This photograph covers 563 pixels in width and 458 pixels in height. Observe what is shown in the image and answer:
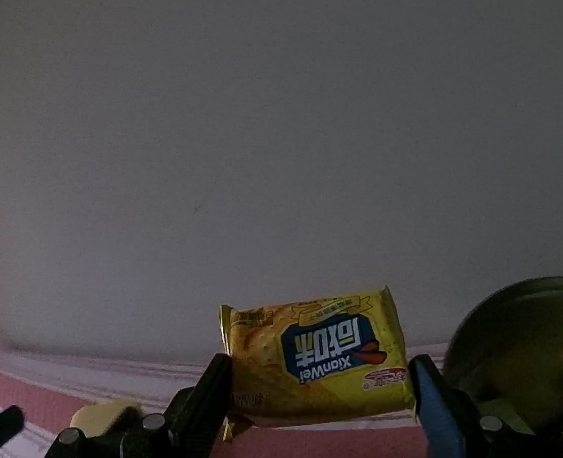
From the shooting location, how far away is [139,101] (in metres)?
0.250

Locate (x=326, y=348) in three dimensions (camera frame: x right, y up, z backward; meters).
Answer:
(0.014, -0.038, -0.095)

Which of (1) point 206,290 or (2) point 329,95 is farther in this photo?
(1) point 206,290

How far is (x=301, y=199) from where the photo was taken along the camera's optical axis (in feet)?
0.866

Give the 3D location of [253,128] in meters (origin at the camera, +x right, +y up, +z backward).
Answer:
(-0.024, 0.082, -0.247)

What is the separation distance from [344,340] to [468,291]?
0.232 meters

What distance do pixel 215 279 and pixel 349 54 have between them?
0.236 meters

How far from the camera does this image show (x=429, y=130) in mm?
221

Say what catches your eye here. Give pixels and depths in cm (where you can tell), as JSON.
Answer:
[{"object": "sponge", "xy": [105, 416]}, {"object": "yellow snack packet", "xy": [317, 360], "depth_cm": 9.3}, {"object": "shiny metal bowl", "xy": [521, 324]}]

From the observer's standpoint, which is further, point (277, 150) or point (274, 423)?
point (277, 150)

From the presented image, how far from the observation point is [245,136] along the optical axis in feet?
0.822

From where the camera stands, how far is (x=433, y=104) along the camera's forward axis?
0.693ft

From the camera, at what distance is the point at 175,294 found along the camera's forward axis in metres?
0.320

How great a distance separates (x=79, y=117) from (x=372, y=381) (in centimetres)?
34.2

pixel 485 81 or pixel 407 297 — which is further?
pixel 407 297

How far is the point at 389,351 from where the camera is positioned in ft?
0.296

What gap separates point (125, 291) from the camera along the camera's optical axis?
33.1 cm

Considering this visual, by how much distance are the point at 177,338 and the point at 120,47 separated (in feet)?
1.040
